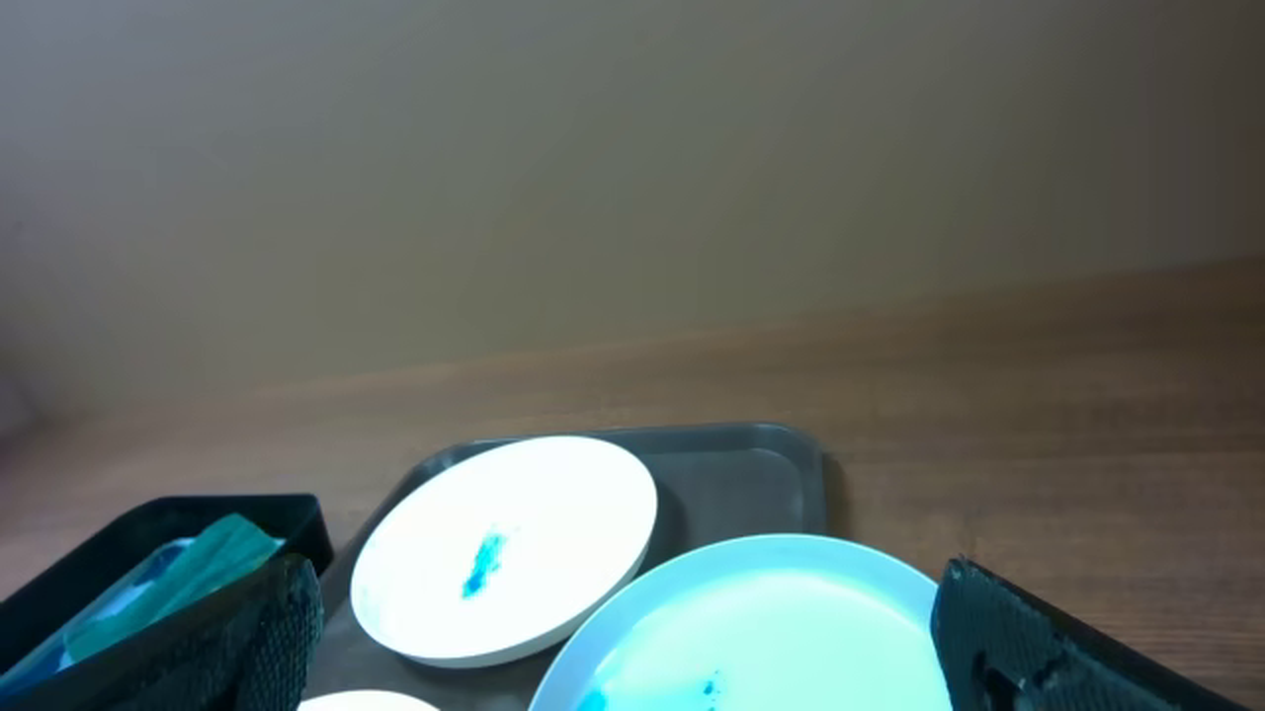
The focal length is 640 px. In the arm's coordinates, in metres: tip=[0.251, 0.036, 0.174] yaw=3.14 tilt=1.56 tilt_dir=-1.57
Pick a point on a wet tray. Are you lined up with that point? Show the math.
Wet tray: pixel (736, 473)
Spot straight below the gripper: below the image
Error right in the image: about 0.030 m
Error up in the image: about 0.271 m
Image right, in the arm's axes = (cos(yaw), sin(yaw)) = (cos(3.14), sin(3.14)) = (-1.000, 0.002)
Image up, in the arm's axes = (-sin(yaw), cos(yaw)) = (-0.002, -1.000)
Move = error right * image right + error up * image up = 0.030 * (-1.000, 0.002) + 0.271 * (-0.002, -1.000) = (-0.031, -0.271) m
Goal = tip + move = (0.251, 0.036) + (-0.031, -0.271) = (0.220, -0.235) m
Distance to move = sqrt((-0.031)^2 + (-0.271)^2) = 0.273 m
Lined up (within 0.02 m)? 0.273 >= 0.02, so no
